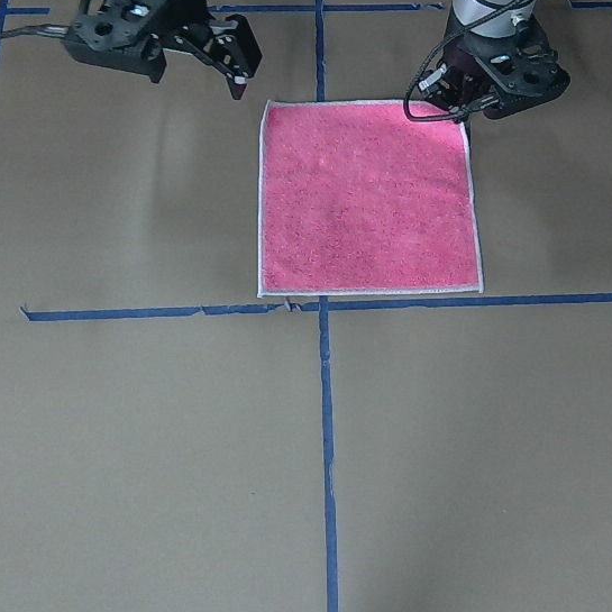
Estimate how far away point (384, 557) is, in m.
0.736
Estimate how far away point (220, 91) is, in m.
0.941
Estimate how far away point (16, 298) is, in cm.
82.2
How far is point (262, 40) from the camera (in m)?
0.974
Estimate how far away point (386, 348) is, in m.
0.818
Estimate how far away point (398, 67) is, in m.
0.965
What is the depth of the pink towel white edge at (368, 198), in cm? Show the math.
Real size: about 24.6 cm
Edge pixels: (261, 198), (475, 198)
Apparent size = 475 - 261 = 214 px
Focal length: about 780 px
Depth = focal length * real size / apparent size = 780 * 24.6 / 214 = 89.7 cm
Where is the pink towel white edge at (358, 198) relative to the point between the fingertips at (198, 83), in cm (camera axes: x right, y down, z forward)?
16.4, 11.7, 8.2
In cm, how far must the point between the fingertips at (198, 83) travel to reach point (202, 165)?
11.9
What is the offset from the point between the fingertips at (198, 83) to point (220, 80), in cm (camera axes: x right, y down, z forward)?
-0.6, -2.9, 14.6
